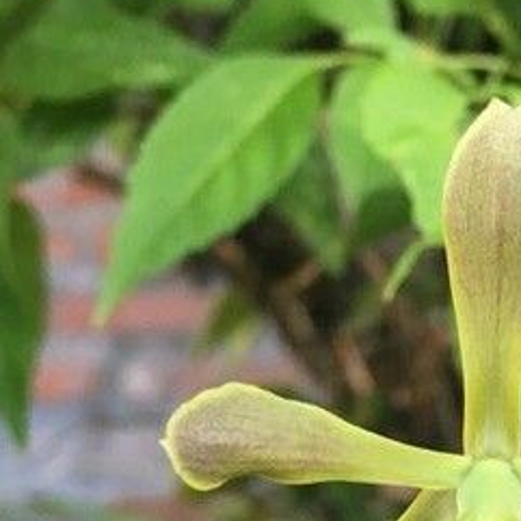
Compute the depth of the orchid flower at pixel (489, 504) in camera coordinates. Reply in plain English.
Close to 0.205 m.
